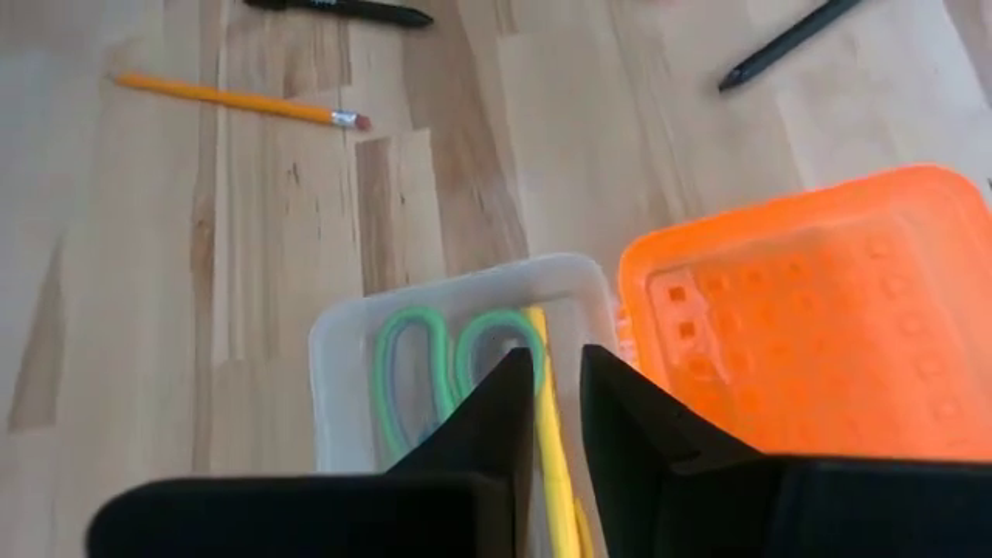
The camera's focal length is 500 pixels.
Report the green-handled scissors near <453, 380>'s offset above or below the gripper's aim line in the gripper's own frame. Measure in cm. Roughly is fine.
6 centimetres down
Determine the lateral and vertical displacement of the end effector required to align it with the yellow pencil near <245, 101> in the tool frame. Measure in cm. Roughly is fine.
17 centimetres left; 5 centimetres up
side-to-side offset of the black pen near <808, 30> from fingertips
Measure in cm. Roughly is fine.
14 centimetres right
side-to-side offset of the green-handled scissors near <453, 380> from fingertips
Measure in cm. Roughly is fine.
3 centimetres left
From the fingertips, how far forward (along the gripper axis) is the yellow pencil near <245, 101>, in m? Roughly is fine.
0.22 metres
